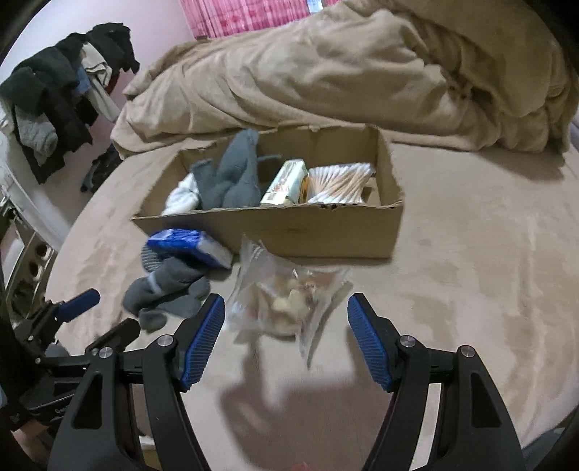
What distance is the surface at (242, 318) from the camera at (centimetres)?
Answer: 14.3
Please tell me the depth of the surface at (267, 127) as seen from the camera. Give it in centimetres.
Answer: 36.4
Next: the surface at (450, 225) or the surface at (444, 345), which is closer to the camera?
Answer: surface at (444, 345)
Give me the range from the camera to the surface at (237, 205). Give it in centimetres.
Answer: 20.4
